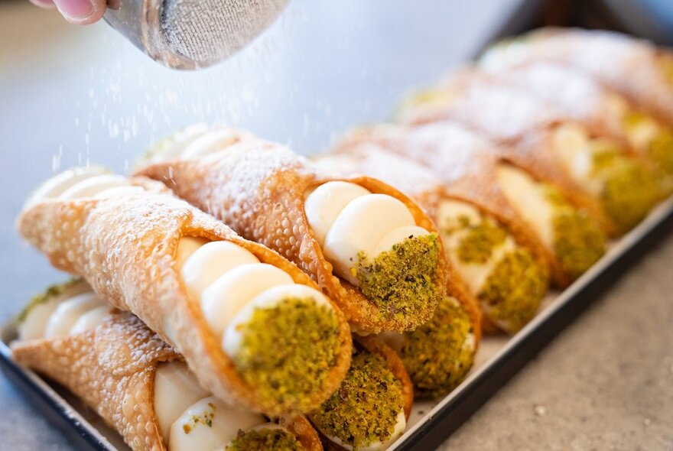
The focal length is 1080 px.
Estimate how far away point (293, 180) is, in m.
0.37
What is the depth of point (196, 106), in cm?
41.1
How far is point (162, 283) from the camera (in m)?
0.33
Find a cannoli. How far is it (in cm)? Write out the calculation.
Position in the image: (195, 287)
Endpoints: (41, 186), (337, 381)
Apparent size = √((337 - 41)² + (381 - 186)²) = 354 px
Physical size ≈ 10.8 cm
Distance = focal length × physical size / apparent size = 1080 × 10.8 / 354 = 32.9 cm
